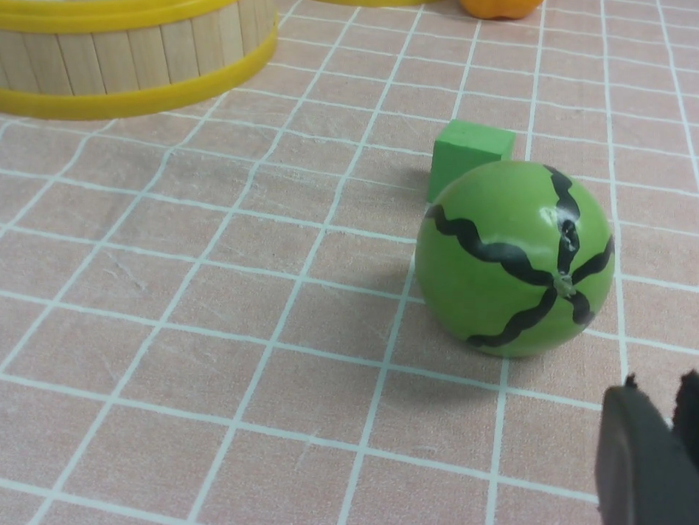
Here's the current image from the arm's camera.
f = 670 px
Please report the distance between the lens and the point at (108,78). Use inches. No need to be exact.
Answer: I'd estimate 16 in.
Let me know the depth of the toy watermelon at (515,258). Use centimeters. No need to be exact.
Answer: Depth: 23 cm.
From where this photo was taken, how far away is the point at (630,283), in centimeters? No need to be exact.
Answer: 31 cm, roughly.
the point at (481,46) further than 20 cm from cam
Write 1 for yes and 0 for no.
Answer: 1
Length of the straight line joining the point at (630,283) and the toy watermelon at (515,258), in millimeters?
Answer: It's about 109 mm.
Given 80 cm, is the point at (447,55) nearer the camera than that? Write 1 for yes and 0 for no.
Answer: 1
